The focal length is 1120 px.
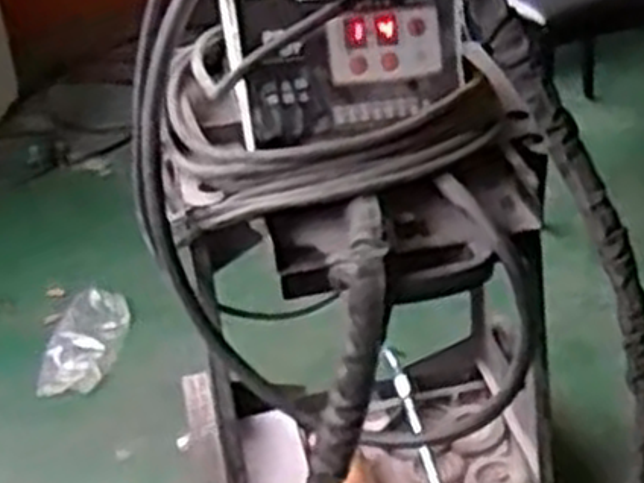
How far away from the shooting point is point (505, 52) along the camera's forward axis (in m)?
0.964

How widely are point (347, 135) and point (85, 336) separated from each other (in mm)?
1115

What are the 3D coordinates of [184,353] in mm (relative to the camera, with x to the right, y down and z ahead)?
(-231, 193, 1983)

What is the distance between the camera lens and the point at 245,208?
43.02 inches

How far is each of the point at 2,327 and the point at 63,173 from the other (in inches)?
22.79

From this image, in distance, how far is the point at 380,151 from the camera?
1.076 meters

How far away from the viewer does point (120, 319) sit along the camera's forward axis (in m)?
2.127

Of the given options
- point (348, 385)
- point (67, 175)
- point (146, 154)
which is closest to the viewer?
point (348, 385)

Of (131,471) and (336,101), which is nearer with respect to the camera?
(336,101)

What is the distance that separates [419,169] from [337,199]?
0.280 feet

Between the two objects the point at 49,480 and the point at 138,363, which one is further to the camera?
the point at 138,363

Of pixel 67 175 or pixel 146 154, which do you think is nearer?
pixel 146 154

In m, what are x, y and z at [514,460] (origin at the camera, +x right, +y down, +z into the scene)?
(0.276, 0.317, 1.590)

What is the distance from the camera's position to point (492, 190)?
1.164 m

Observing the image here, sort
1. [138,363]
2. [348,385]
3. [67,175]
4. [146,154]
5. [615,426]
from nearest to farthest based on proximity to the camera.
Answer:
1. [348,385]
2. [146,154]
3. [615,426]
4. [138,363]
5. [67,175]

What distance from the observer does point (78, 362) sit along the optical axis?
6.694 feet

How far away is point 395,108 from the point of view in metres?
1.111

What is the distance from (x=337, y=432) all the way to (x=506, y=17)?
16.06 inches

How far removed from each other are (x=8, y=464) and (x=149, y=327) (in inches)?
14.24

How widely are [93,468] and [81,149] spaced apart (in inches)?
42.20

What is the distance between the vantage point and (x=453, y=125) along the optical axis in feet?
3.543

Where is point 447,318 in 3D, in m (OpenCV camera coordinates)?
(0.212, 0.129, 1.883)

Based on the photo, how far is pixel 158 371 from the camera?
6.406 feet
